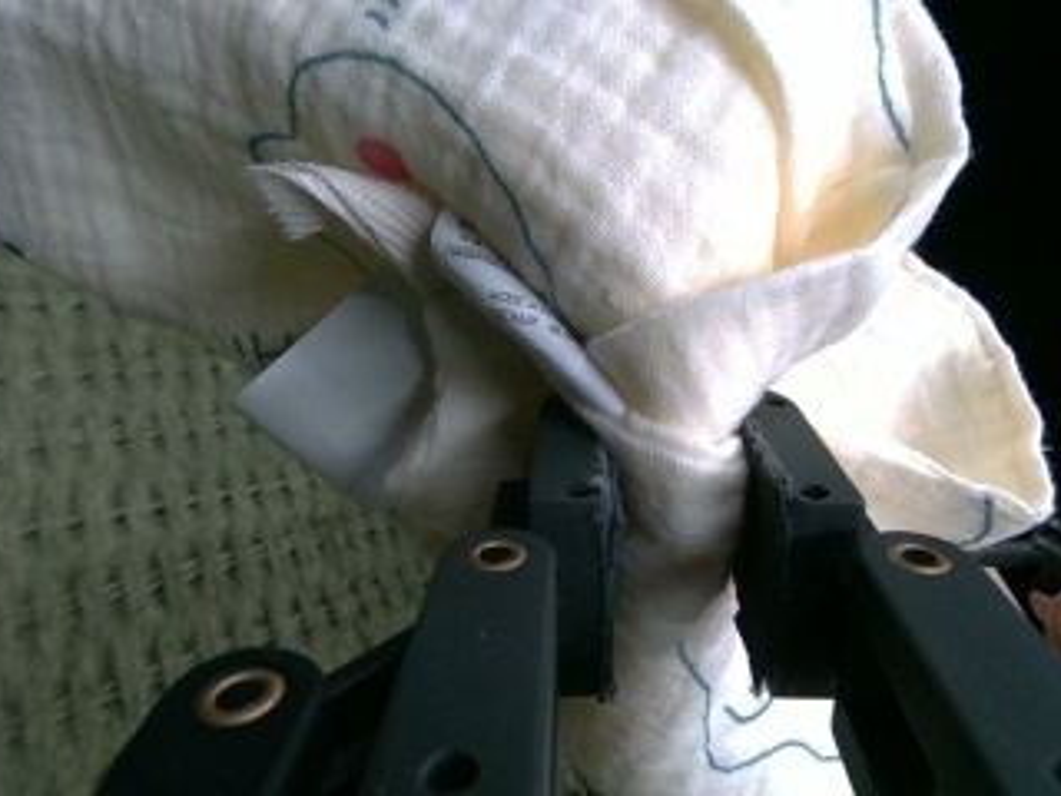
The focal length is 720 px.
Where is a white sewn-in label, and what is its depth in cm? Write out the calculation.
Location: (475, 270)
Endpoints: (436, 229), (619, 412)
Size in pixels = √((619 − 436)² + (412 − 229)²) = 259 px
Actual size ≈ 3.2 cm
Distance from the camera = focal length × actual size ÷ size in pixels = 720 × 3.2 ÷ 259 = 8.9 cm
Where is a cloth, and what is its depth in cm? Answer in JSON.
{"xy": [691, 157], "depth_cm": 8.2}
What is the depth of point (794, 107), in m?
0.084
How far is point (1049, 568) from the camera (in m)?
0.500
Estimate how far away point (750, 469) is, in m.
0.086
